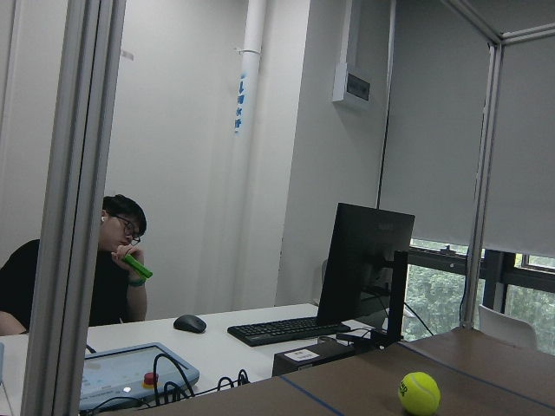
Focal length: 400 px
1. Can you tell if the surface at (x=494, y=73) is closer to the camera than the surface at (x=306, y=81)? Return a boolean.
true
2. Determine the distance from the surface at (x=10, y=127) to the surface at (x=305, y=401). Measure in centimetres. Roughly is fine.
211 centimeters
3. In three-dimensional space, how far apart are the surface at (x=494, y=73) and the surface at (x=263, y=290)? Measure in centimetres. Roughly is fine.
174 centimeters
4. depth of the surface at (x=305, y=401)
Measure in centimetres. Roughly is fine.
68 centimeters
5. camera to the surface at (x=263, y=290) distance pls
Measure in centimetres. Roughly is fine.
252 centimeters
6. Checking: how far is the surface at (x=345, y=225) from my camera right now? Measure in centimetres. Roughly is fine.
103 centimeters
